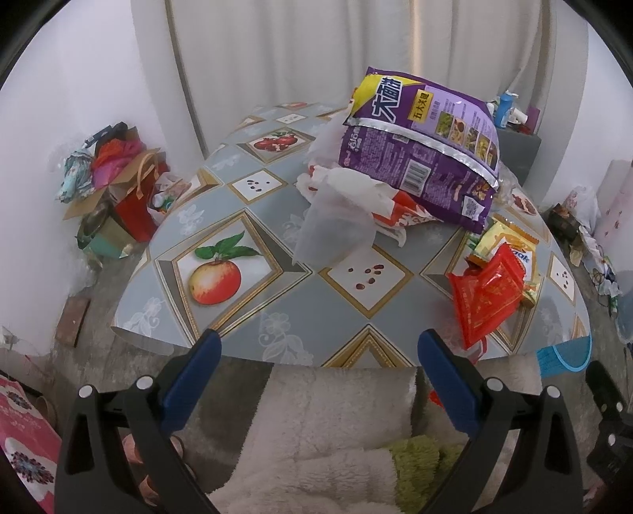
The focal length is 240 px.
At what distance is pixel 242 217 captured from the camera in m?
0.288

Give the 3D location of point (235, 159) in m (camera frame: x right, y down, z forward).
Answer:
(-0.143, -0.189, 0.385)

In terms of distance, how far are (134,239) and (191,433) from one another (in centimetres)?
95.4

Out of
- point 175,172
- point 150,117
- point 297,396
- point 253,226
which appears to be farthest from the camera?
point 175,172

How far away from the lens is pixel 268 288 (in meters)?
0.228

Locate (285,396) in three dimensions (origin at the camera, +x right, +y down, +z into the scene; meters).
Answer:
(-0.028, 0.115, 0.195)

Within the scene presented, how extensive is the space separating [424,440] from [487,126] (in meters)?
0.337

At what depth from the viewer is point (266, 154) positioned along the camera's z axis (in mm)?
389

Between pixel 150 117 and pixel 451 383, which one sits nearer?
pixel 451 383

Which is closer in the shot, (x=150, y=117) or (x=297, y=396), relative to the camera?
(x=297, y=396)

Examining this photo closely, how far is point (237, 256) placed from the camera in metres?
0.251

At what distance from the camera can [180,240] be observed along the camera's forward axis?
26.7 cm

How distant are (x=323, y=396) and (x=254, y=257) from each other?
15.2cm

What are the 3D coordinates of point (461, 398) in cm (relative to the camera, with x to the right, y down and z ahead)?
(5.0, 4.5, 6.4)

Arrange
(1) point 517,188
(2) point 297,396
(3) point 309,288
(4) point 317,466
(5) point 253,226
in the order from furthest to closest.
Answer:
(1) point 517,188
(5) point 253,226
(3) point 309,288
(2) point 297,396
(4) point 317,466

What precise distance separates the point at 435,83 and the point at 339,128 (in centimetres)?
14.4

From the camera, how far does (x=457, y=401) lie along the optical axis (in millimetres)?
66

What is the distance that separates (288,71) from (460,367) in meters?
1.308

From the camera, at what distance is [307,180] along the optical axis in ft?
1.014

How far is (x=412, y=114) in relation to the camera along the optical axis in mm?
219

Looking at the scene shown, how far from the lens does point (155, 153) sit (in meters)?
0.863

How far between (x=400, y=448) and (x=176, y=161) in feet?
4.554
